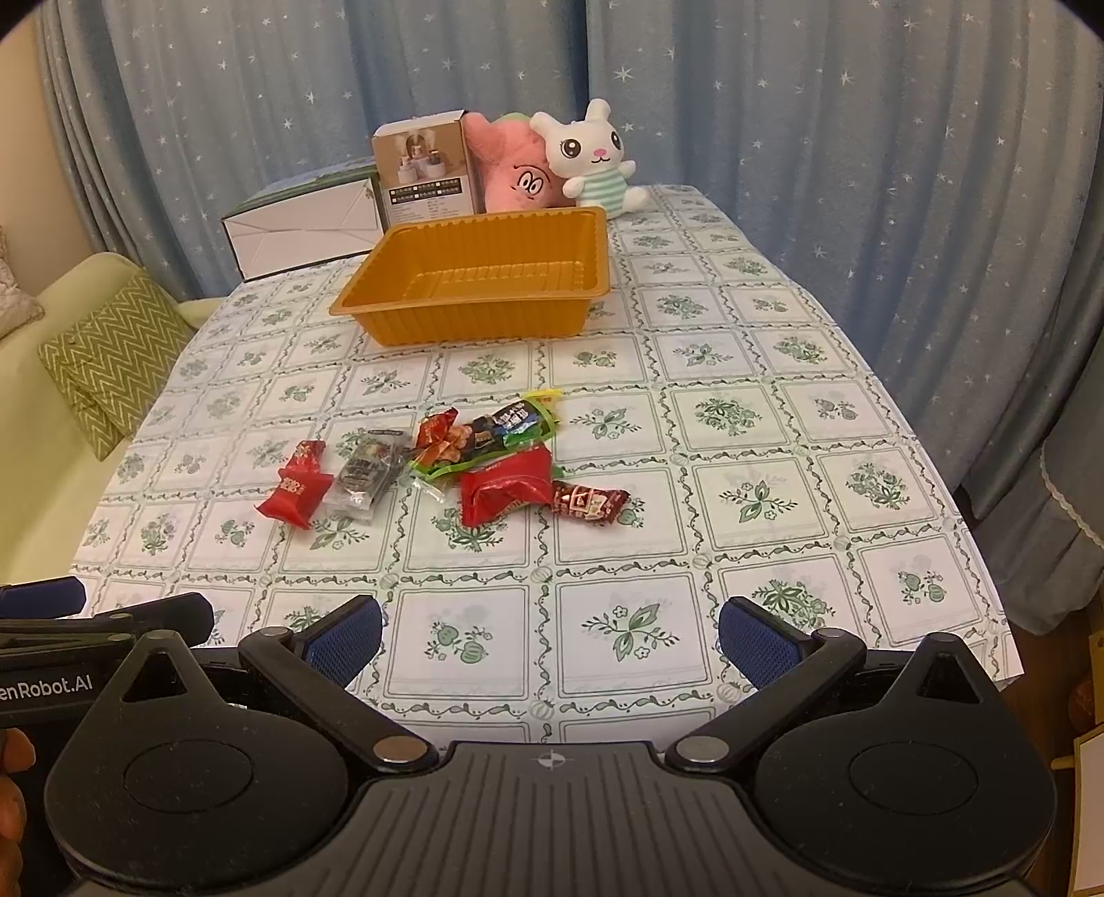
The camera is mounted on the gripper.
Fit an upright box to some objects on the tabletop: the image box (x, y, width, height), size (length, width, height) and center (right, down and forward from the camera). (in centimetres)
- red snack package: [460, 444, 93, 84], [6.4, 4.6, 3.0], [-3.0, 2.5, 34.4] cm
- red snack package: [552, 480, 77, 44], [4.9, 2.3, 1.6], [2.3, 3.7, 33.5] cm
- clear plastic snack package: [324, 430, 88, 92], [7.6, 4.0, 1.9], [-13.5, 1.9, 37.1] cm

